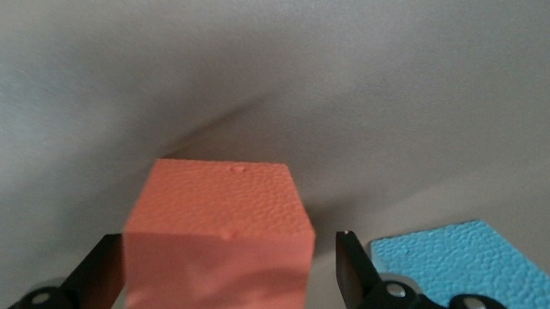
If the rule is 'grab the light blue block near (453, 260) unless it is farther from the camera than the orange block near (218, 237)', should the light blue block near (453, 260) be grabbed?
no
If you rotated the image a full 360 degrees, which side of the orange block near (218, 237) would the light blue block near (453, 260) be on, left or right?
right
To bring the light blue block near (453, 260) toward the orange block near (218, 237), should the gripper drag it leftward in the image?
yes
